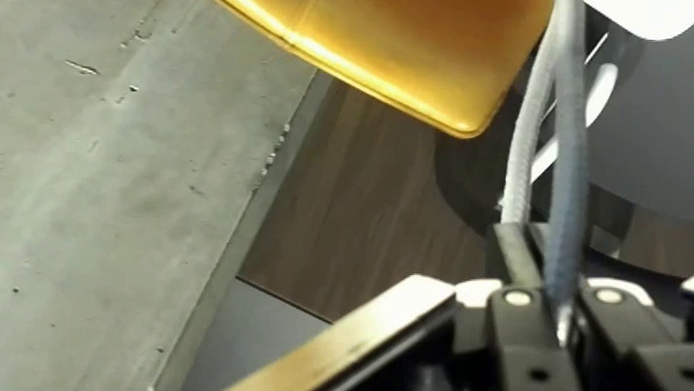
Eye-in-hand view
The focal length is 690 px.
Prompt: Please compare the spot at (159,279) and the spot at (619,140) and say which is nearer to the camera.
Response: the spot at (159,279)

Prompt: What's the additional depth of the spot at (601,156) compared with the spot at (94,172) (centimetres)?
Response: 69.6 centimeters

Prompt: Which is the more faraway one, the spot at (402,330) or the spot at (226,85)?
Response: the spot at (226,85)

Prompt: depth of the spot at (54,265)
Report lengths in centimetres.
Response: 52.3 centimeters

